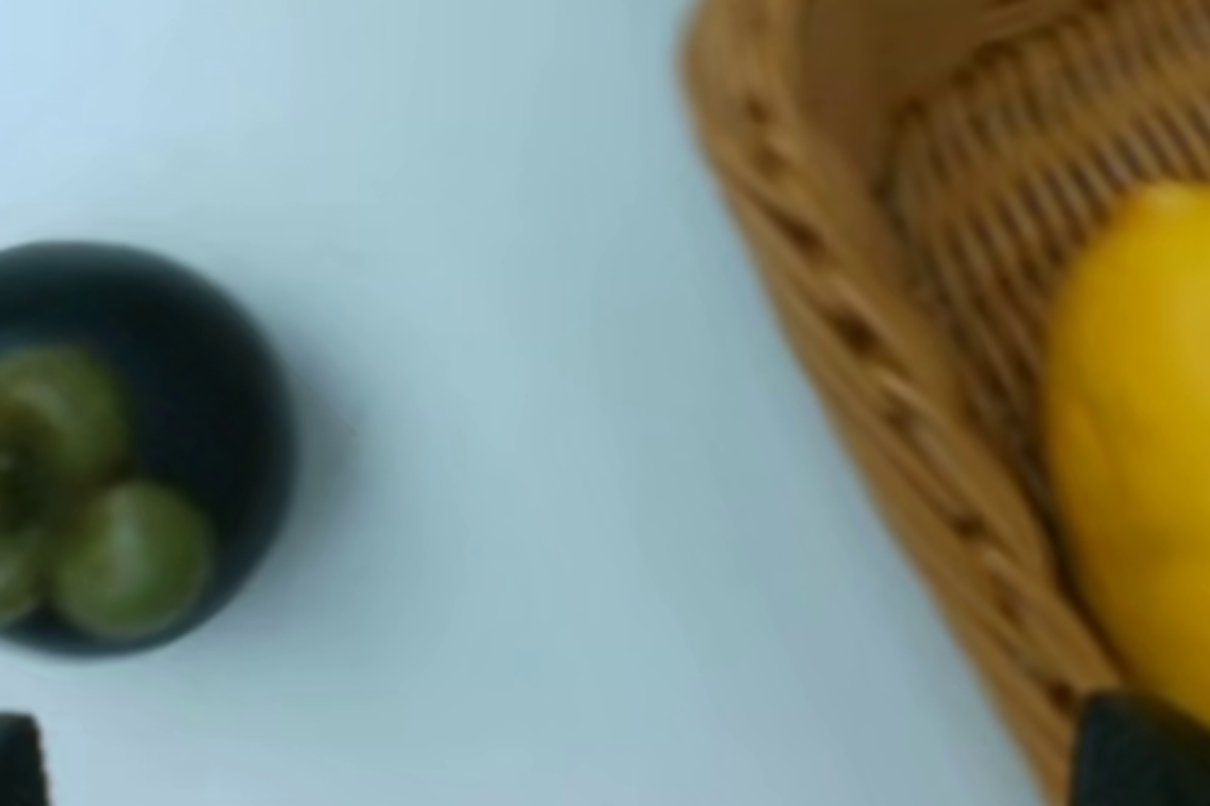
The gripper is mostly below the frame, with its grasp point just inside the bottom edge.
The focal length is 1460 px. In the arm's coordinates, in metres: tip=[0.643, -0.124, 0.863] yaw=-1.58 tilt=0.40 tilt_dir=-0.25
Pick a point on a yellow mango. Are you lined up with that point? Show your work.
Yellow mango: at (1184, 472)
Spot straight below the gripper: (461, 575)
Gap right in the picture ≈ 0.101 m
Gap up in the picture ≈ 0.021 m
Picture right, in the arm's axes = (cos(yaw), sin(yaw)) = (cos(-1.58), sin(-1.58)) = (-0.009, -1.000)
Picture up, in the arm's axes = (-sin(yaw), cos(yaw)) = (1.000, -0.009)
Move = gap right × picture right + gap up × picture up = 0.101 × (-0.009, -1.000) + 0.021 × (1.000, -0.009) = (0.020, -0.101) m
Goal = tip + move = (0.643, -0.124) + (0.020, -0.101) = (0.663, -0.225) m
Distance to move = √(0.020² + (-0.101)²) = 0.103 m
Lined up (within 0.02 m)? 0.103 ≥ 0.02, so no
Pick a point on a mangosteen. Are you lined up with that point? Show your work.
Mangosteen: at (42, 445)
Spot straight below the gripper: (461, 575)
Gap right in the picture ≈ -0.061 m
Gap up in the picture ≈ 0.025 m
Picture right, in the arm's axes = (cos(yaw), sin(yaw)) = (cos(-1.58), sin(-1.58)) = (-0.009, -1.000)
Picture up, in the arm's axes = (-sin(yaw), cos(yaw)) = (1.000, -0.009)
Move = gap right × picture right + gap up × picture up = -0.061 × (-0.009, -1.000) + 0.025 × (1.000, -0.009) = (0.026, 0.061) m
Goal = tip + move = (0.643, -0.124) + (0.026, 0.061) = (0.669, -0.063) m
Distance to move = √(0.026² + 0.061²) = 0.066 m
Lined up (within 0.02 m)? 0.066 ≥ 0.02, so no
